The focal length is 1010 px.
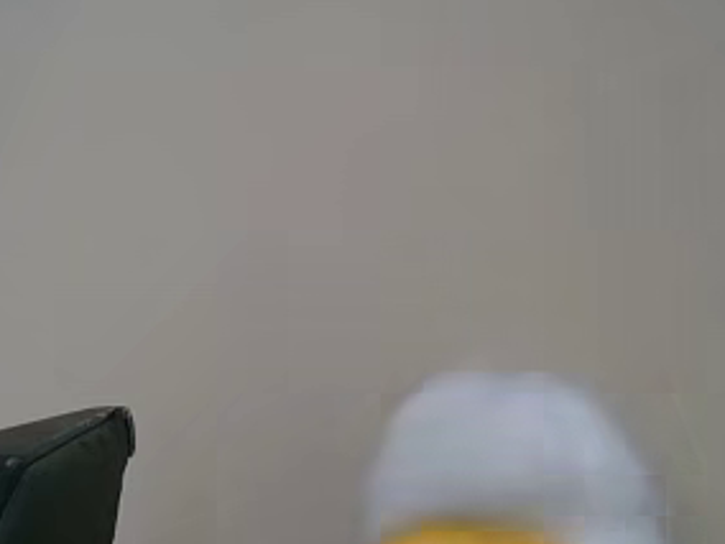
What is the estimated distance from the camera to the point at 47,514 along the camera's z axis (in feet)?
0.253

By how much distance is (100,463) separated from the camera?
0.094 m

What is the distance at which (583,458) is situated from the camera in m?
0.136

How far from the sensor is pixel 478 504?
0.448ft

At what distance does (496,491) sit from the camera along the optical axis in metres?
0.137
